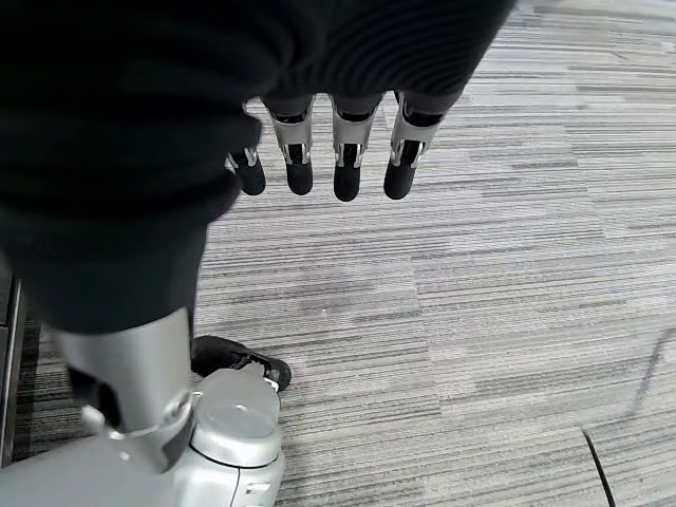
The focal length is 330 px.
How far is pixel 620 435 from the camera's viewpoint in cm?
58.9

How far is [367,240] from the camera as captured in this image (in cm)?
65.9

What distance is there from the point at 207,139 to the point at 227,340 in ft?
1.772

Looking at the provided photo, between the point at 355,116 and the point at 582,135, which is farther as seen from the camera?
the point at 582,135

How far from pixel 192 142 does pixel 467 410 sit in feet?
2.134

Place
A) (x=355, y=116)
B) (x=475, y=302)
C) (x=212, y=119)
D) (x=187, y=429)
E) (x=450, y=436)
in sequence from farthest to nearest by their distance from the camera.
(x=475, y=302)
(x=450, y=436)
(x=355, y=116)
(x=187, y=429)
(x=212, y=119)

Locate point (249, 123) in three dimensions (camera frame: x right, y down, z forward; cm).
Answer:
(-1.4, -2.9, 6.7)

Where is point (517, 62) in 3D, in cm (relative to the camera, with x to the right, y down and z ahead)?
(49.8, -52.5, 84.5)

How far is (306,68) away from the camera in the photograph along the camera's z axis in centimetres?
7.0

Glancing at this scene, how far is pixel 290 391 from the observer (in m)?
0.560

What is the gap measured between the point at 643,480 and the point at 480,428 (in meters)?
0.308

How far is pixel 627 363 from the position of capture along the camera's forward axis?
25.05 inches

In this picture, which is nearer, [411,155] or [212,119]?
[212,119]

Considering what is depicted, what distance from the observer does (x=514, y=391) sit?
598 mm

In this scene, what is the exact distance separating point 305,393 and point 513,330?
410 mm

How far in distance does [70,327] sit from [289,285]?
0.565 metres

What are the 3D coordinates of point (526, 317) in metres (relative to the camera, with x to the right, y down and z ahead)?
(0.397, 0.093, 0.645)

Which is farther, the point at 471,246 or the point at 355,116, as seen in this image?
the point at 471,246

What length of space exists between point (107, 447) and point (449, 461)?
511mm

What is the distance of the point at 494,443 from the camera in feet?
1.861

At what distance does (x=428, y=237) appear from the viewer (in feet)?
2.218

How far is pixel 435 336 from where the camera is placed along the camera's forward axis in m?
0.614

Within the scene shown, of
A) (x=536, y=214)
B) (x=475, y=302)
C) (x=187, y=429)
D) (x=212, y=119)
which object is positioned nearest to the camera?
(x=212, y=119)
